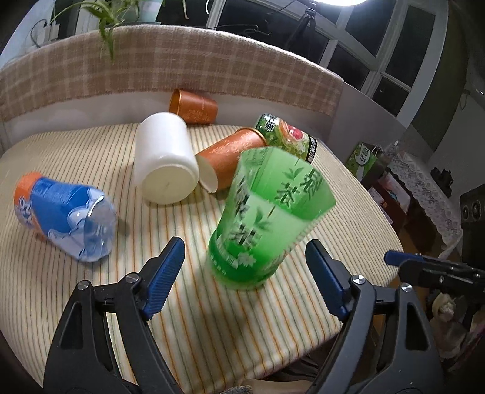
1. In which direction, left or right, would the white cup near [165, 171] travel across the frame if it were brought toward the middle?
right
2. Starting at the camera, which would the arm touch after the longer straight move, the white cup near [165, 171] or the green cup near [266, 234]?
the white cup
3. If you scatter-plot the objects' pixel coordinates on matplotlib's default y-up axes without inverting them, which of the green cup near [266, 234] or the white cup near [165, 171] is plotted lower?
the white cup
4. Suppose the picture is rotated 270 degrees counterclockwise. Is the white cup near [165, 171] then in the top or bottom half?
top
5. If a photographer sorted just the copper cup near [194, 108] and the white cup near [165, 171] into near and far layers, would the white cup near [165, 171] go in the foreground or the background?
the foreground
